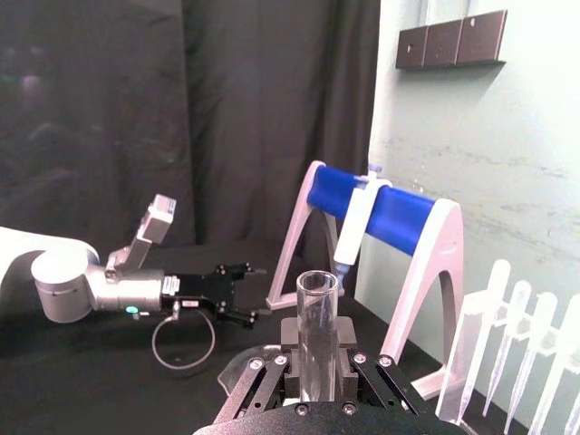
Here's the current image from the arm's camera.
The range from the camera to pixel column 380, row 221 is 47 cm.
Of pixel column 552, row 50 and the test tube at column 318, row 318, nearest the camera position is the test tube at column 318, row 318.
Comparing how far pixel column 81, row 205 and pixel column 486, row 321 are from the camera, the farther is pixel column 81, row 205.
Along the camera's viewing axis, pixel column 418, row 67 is 83 cm out.
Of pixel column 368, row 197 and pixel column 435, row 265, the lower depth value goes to pixel column 435, row 265.
